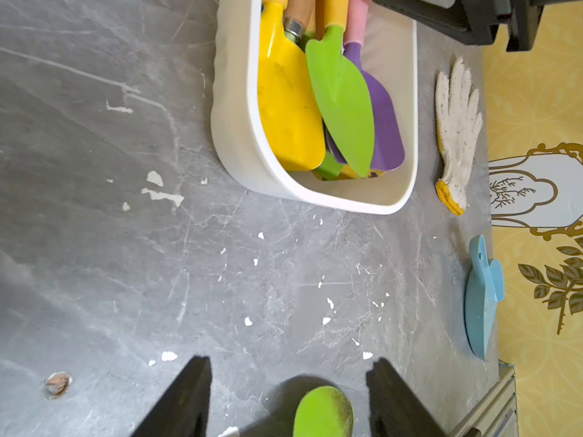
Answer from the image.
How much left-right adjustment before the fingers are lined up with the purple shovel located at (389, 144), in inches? 3.3 in to the right
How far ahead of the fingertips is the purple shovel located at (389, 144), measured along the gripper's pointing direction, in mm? 172 mm
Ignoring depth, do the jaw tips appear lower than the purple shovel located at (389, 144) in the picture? yes
